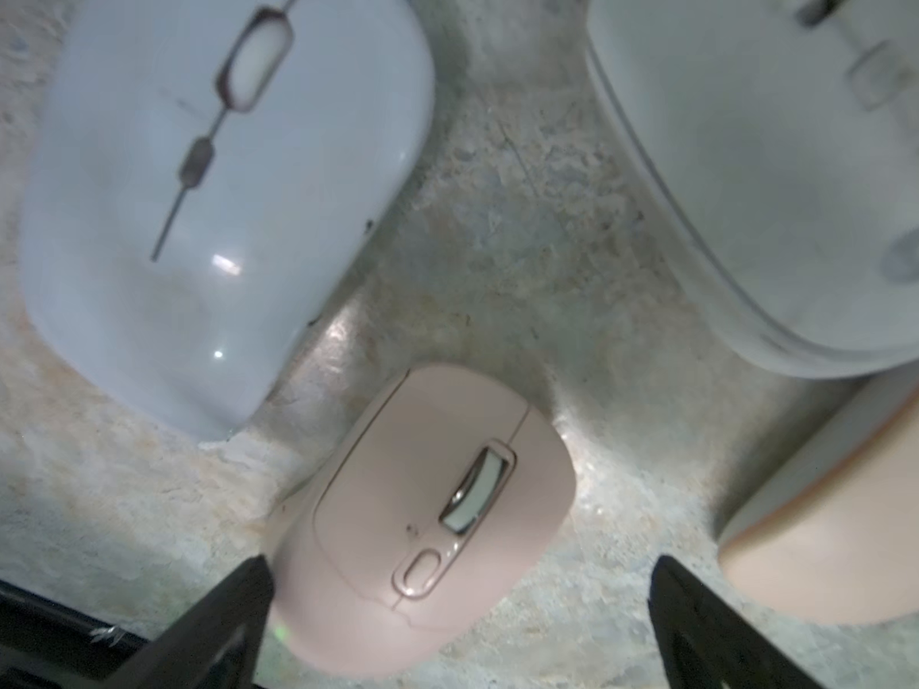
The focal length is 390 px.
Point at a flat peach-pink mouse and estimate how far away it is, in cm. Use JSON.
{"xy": [869, 507], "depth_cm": 9.4}
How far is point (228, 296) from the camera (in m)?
0.07
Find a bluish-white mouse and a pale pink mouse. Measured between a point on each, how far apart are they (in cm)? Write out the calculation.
Bluish-white mouse: at (225, 197), depth ≈ 6.8 cm
Pale pink mouse: at (421, 524), depth ≈ 8.9 cm
Gap across the image ≈ 7.1 cm
Depth gap = 8.9 - 6.8 = 2.1 cm
Total distance = sqrt(gap across the image^2 + depth gap^2) = sqrt(7.1^2 + 2.1^2) = 7.4 cm
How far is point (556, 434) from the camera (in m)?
0.10
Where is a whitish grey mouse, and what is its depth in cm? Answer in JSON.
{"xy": [809, 178], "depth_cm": 6.2}
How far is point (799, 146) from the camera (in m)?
0.06
